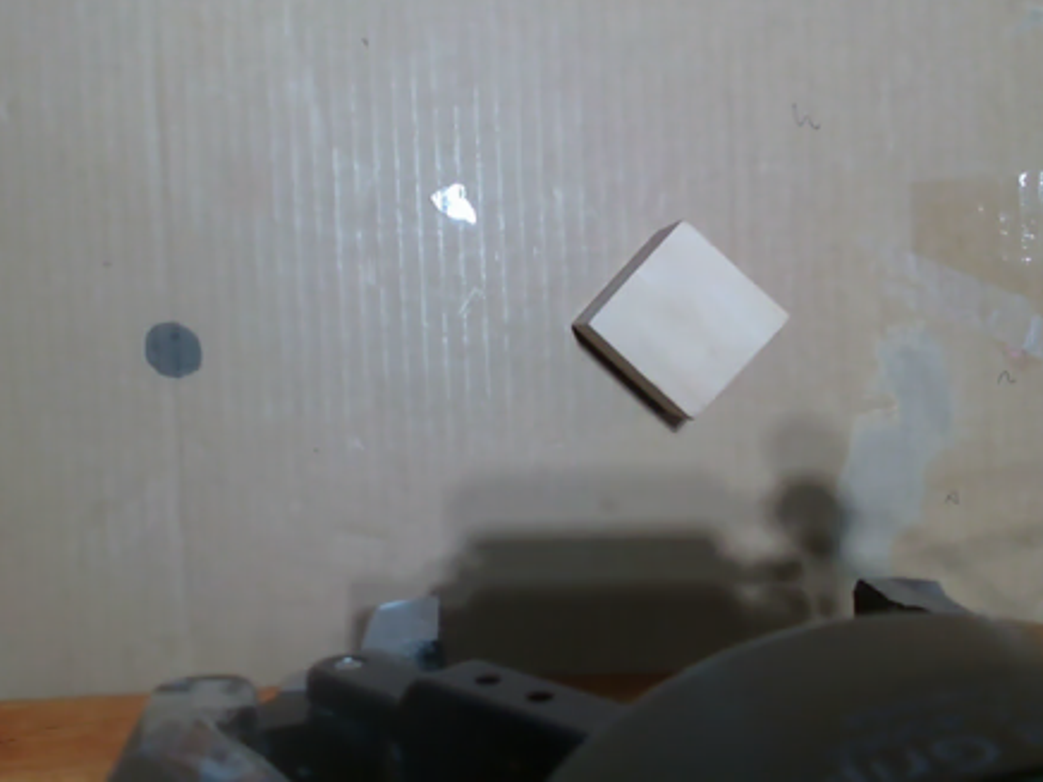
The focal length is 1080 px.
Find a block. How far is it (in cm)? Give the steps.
Pixel: (680, 324)
Edges: (624, 270), (739, 375)
Apparent size = √((739 - 624)² + (375 - 270)²) = 156 px
Actual size ≈ 5.3 cm
Distance = focal length · actual size / apparent size = 1080 · 5.3 / 156 = 36.7 cm
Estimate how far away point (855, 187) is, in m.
0.42
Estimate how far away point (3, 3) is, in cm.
41.9
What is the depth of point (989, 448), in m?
0.42
